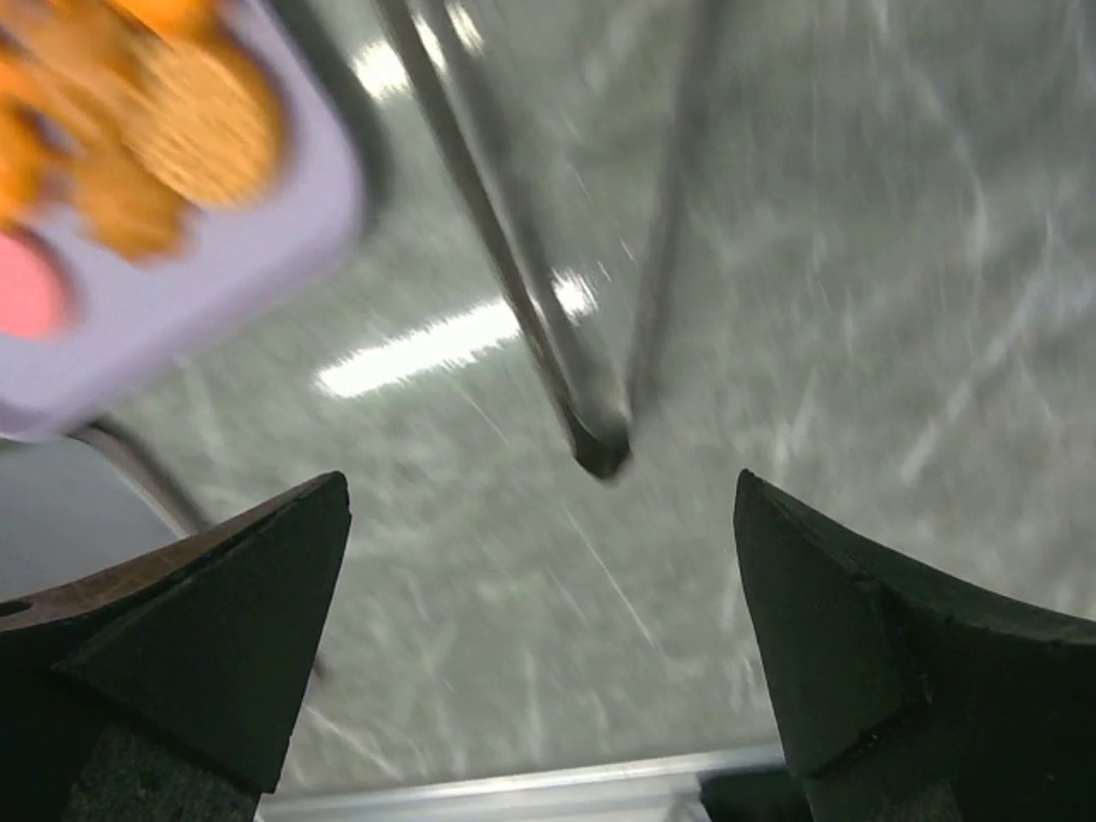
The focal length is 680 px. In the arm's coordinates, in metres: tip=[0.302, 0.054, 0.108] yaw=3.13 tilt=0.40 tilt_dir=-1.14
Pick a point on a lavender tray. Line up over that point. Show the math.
Lavender tray: pixel (146, 315)
Spot straight below the gripper: (596, 327)
Gap right in the picture ≈ -0.167 m
Gap up in the picture ≈ -0.002 m
Picture right, in the arm's axes = (cos(yaw), sin(yaw)) = (cos(3.13), sin(3.13)) = (-1.000, 0.012)
Picture up, in the arm's axes = (-sin(yaw), cos(yaw)) = (-0.012, -1.000)
Move = gap right × picture right + gap up × picture up = -0.167 × (-1.000, 0.012) + (-0.002) × (-0.012, -1.000) = (0.167, 0.000) m
Goal = tip + move = (0.302, 0.054) + (0.167, 0.000) = (0.469, 0.054) m
Distance to move = √(0.167² + 0.000²) = 0.167 m
Lined up to begin with (within 0.02 m)? 0.167 ≥ 0.02, so no
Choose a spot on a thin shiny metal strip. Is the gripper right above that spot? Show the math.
Thin shiny metal strip: pixel (648, 788)
Spot straight below the gripper: (596, 327)
Gap right in the picture ≈ 0.034 m
Gap up in the picture ≈ -0.276 m
Picture right, in the arm's axes = (cos(yaw), sin(yaw)) = (cos(3.13), sin(3.13)) = (-1.000, 0.012)
Picture up, in the arm's axes = (-sin(yaw), cos(yaw)) = (-0.012, -1.000)
Move = gap right × picture right + gap up × picture up = 0.034 × (-1.000, 0.012) + (-0.276) × (-0.012, -1.000) = (-0.031, 0.276) m
Goal = tip + move = (0.302, 0.054) + (-0.031, 0.276) = (0.271, 0.330) m
Distance to move = √((-0.031)² + 0.276²) = 0.278 m
Lined up (within 0.02 m)? 0.278 ≥ 0.02, so no
